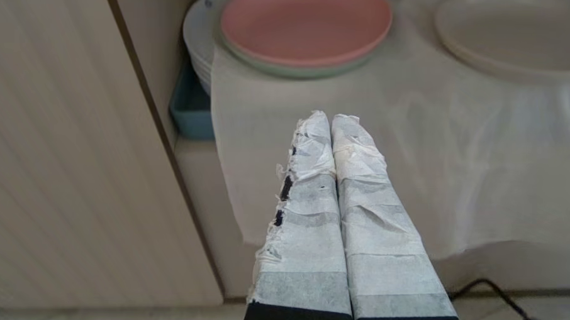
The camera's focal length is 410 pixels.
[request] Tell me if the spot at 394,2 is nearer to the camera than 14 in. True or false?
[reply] False
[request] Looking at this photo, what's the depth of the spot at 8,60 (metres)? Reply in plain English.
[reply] The depth of the spot at 8,60 is 0.332 m.
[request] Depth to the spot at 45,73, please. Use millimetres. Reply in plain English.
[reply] Looking through the camera, the spot at 45,73 is about 341 mm away.
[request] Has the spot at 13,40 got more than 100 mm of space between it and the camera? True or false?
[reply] True
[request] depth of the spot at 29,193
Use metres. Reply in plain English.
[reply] The camera is separated from the spot at 29,193 by 0.454 m.
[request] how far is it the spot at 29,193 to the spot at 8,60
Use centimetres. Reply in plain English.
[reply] From the spot at 29,193 to the spot at 8,60 it is 17.9 cm.
